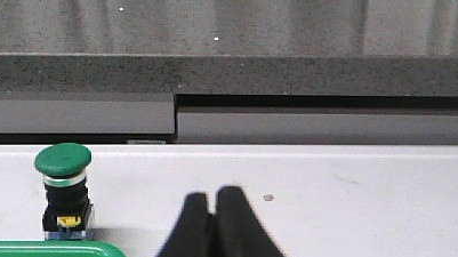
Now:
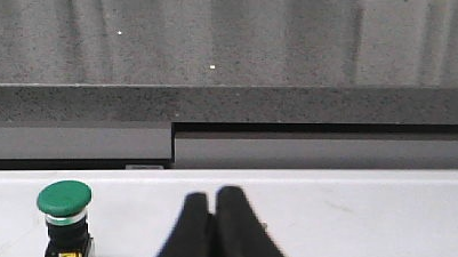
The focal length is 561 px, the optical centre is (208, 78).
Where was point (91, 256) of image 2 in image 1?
[91, 224]
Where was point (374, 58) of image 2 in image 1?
[382, 32]
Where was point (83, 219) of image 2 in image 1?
[83, 182]
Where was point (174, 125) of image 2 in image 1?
[177, 97]
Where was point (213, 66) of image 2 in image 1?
[216, 38]
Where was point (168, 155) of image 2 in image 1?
[171, 130]
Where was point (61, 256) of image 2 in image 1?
[59, 219]
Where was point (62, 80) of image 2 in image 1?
[62, 50]
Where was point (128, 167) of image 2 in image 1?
[130, 142]
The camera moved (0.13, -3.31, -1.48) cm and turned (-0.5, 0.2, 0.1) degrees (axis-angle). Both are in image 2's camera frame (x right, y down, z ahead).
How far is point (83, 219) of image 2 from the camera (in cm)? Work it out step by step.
Match in image 1: (83, 182)
Lens distortion: small
With the camera's turn undone = (83, 182) rotated by (0.5, -0.2, -0.1) degrees = (81, 177)
Shift in y = 177 - 219 = -42 px
Pixels from centre = 177 - 78 = 99 px
Depth = (focal length * move down - pixels from centre * move ahead) / shift = (561 * (-3.31) - 99 * (-1.48)) / (-42) = (-1856.91 - (-146.52)) / (-42) = -1710.39 / (-42) = 40.7 cm
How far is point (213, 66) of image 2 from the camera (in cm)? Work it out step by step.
Match in image 1: (216, 38)
Lens distortion: small
With the camera's turn undone = (216, 38) rotated by (0.5, -0.2, -0.1) degrees = (214, 33)
Shift in y = 33 - 66 = -33 px
Pixels from centre = 33 - 78 = -45 px
Depth = (focal length * move down - pixels from centre * move ahead) / shift = (561 * (-3.31) - (-45) * (-1.48)) / (-33) = (-1856.91 - 66.6) / (-33) = -1923.51 / (-33) = 58.3 cm
